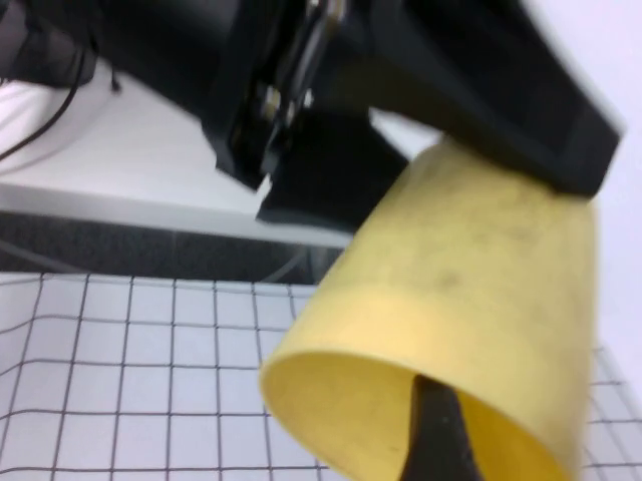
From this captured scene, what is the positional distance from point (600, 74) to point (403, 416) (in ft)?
1.86

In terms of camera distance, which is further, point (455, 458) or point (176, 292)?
point (176, 292)

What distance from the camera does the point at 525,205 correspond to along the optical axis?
0.14m

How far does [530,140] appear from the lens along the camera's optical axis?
0.455ft

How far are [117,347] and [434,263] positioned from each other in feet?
1.26

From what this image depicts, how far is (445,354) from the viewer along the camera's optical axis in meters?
0.10

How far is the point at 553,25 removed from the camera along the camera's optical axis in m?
0.66

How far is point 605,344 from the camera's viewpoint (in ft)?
1.97

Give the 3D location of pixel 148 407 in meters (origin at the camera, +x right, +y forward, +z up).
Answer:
(-0.116, 0.434, -0.114)

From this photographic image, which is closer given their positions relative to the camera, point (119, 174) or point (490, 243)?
point (490, 243)

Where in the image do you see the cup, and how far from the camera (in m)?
(471, 281), 0.117 m

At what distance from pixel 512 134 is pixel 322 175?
7.0 cm

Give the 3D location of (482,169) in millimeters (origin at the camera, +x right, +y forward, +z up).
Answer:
(40, 144, 18)

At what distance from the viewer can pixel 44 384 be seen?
42.6cm

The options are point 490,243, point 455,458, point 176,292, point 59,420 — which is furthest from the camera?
point 176,292

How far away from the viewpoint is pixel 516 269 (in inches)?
4.78

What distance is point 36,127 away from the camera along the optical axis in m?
0.56

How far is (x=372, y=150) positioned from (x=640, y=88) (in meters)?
0.48
